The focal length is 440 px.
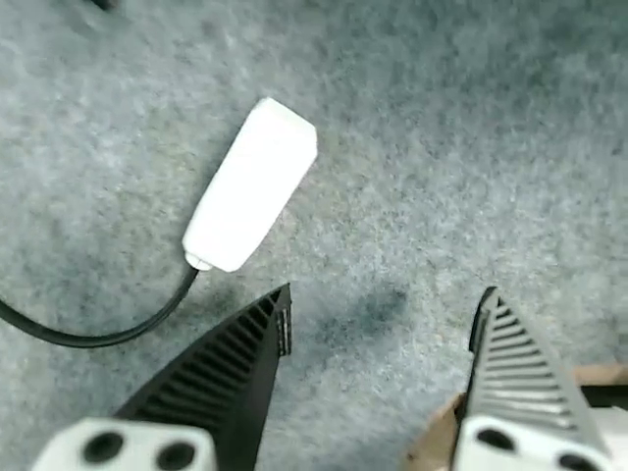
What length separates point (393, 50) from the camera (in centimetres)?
13.2

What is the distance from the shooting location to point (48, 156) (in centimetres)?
15.3

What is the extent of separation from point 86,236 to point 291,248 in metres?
0.07

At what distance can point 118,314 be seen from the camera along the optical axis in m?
0.17

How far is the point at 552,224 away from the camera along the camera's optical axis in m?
0.14

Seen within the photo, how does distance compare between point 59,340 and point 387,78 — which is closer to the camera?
point 387,78

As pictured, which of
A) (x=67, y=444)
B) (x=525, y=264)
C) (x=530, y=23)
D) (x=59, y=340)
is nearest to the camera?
(x=67, y=444)

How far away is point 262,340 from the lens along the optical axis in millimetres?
108

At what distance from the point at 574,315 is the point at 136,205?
0.15 metres

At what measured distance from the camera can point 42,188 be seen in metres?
0.16

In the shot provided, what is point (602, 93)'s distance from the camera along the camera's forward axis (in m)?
0.13

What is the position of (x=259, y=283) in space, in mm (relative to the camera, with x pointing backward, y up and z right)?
(-161, -17, -20)

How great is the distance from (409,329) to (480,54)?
91 mm

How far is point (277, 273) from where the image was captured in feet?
0.52

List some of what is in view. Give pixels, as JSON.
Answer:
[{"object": "black cable", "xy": [97, 340]}]

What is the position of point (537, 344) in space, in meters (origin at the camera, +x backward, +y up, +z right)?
(-0.098, -0.024, 0.049)

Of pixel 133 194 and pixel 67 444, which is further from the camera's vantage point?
pixel 133 194

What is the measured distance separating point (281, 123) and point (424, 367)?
100 mm
